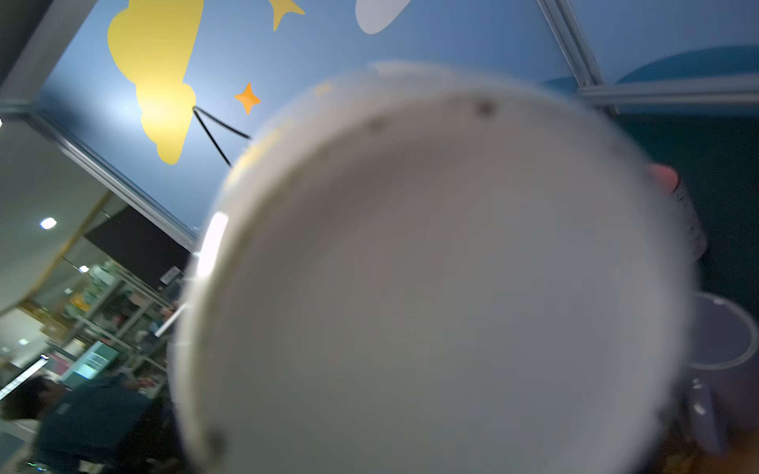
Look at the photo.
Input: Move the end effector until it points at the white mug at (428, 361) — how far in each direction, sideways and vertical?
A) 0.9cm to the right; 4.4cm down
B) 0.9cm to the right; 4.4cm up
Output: B)
